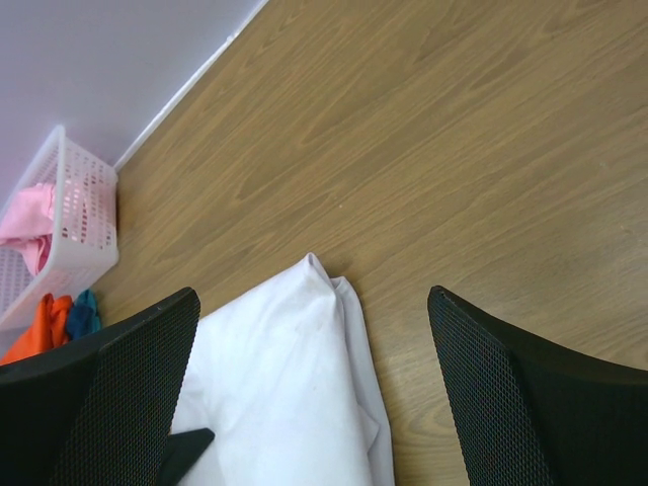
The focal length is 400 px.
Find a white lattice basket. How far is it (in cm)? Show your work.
Location: (84, 238)
Edges: (59, 127), (59, 296)
Size in pixels = 296 - 127 = 169 px
Physical size ~ 26.7 cm
Depth = focal length * physical size / size in pixels = 400 * 26.7 / 169 = 63.2 cm
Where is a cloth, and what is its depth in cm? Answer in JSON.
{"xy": [281, 384], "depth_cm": 32.3}
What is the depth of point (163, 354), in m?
0.118
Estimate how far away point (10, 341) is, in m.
0.724
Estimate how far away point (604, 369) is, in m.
0.073
